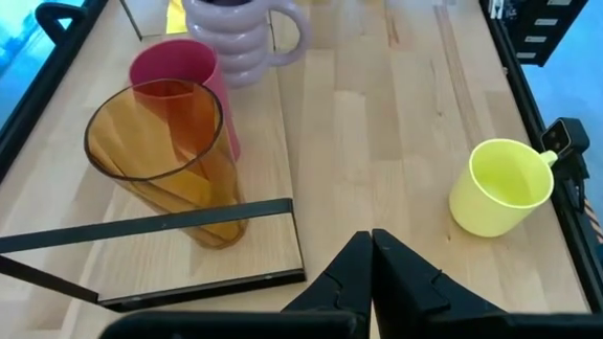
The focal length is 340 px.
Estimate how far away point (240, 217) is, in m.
0.216
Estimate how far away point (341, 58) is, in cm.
57.0
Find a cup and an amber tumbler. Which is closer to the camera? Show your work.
Cup: at (504, 184), depth ≈ 40.2 cm
Amber tumbler: at (157, 145), depth ≈ 27.3 cm
Comparison: 27.3 < 40.2
Closer to the camera: amber tumbler
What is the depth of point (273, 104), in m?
0.450
